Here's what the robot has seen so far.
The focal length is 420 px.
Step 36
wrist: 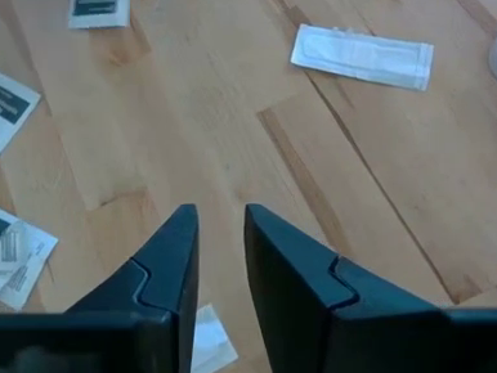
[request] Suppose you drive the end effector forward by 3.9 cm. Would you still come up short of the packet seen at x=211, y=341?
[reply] Yes
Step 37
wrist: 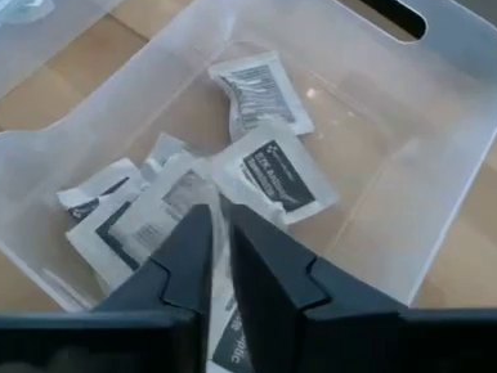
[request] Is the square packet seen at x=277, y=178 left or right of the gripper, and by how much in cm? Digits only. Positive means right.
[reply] 3.2
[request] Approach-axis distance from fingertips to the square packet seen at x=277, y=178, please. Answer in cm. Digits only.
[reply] 9.1
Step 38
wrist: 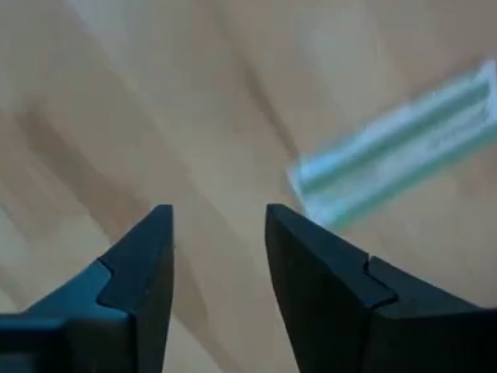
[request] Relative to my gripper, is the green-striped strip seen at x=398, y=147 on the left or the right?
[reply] right
